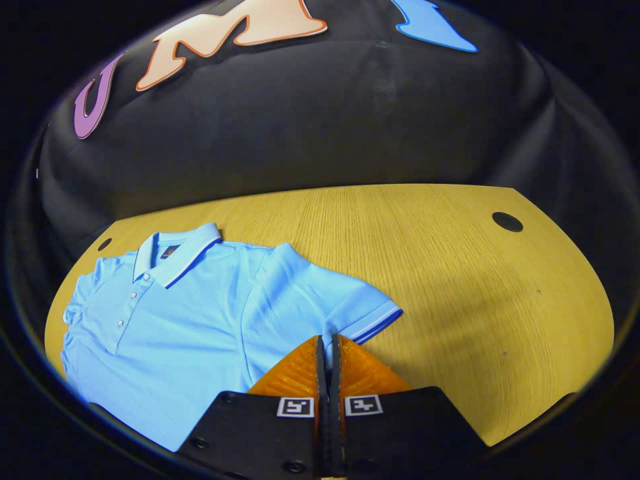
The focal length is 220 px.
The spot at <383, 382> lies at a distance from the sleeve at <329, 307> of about 9.5 cm.
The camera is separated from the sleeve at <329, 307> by 16.7 cm.
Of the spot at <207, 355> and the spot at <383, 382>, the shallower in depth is the spot at <383, 382>.
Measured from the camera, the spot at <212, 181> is 36.9 cm away.
